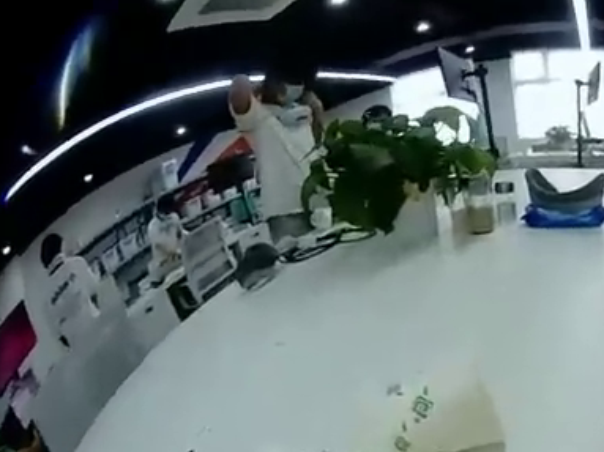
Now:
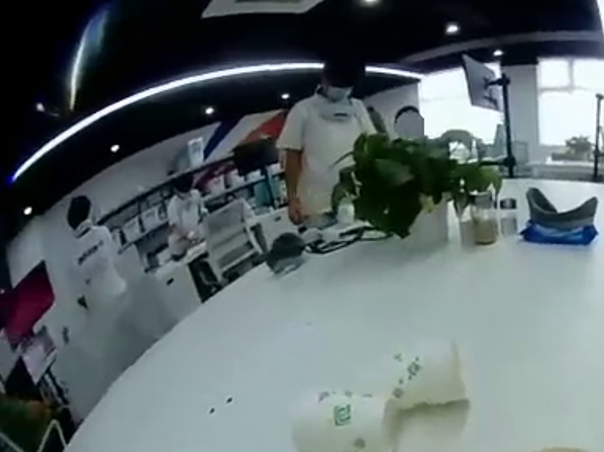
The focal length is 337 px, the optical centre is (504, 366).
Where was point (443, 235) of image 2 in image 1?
[433, 228]
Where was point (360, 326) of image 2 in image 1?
[342, 343]
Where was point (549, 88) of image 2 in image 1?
[524, 81]
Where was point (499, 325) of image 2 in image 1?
[520, 327]
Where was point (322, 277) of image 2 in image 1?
[299, 289]
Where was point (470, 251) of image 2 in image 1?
[465, 243]
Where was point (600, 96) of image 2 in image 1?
[579, 82]
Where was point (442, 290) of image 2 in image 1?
[440, 290]
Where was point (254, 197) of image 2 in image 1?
[231, 215]
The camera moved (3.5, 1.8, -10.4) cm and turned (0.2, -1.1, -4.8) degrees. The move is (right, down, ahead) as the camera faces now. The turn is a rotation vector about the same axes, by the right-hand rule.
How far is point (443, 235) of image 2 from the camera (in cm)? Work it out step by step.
Match in image 1: (433, 228)
Lens distortion: too large to triangulate
Estimated depth ≈ 77.0 cm
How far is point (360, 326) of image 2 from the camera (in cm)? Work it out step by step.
Match in image 1: (342, 343)
Lens distortion: too large to triangulate
Estimated depth ≈ 48.9 cm
